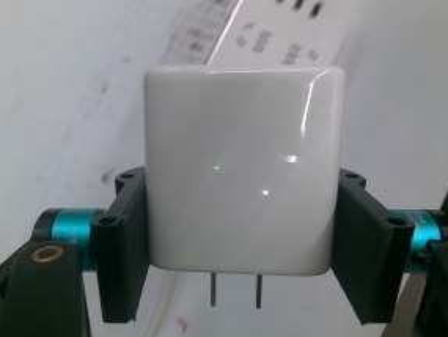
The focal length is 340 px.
Input: Estimate depth: the power strip. Use a full sentence.
Output: The estimated depth of the power strip from the camera is 261 mm.
Input: Jaw opening for the white charger? Tell me briefly.
Output: The white charger has a width of 51 mm.
Input: I need the actual distance from the white charger at pixel (244,123) to the power strip at pixel (280,32), not the on-screen one. Use a full sentence.
Output: The Euclidean distance from the white charger at pixel (244,123) to the power strip at pixel (280,32) measures 207 mm.
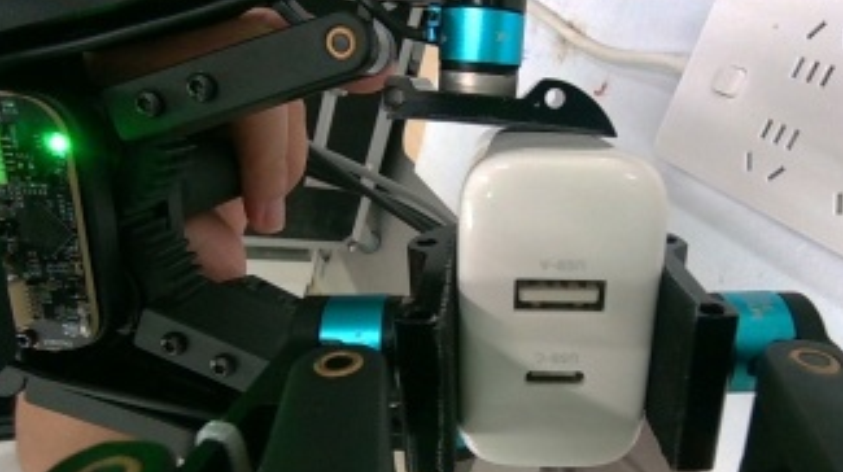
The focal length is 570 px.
Input: Estimate depth: the white charger. Use a full sentence.
Output: The estimated depth of the white charger from the camera is 89 mm.
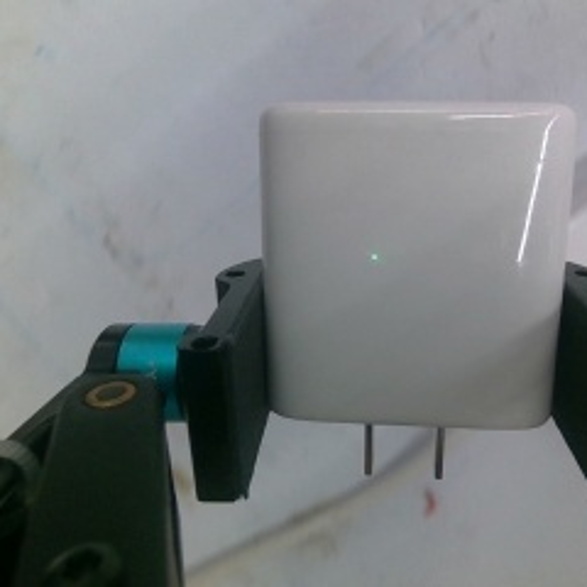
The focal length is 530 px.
Input: Estimate depth: the white charger. Use a full sentence.
Output: The estimated depth of the white charger from the camera is 85 mm.
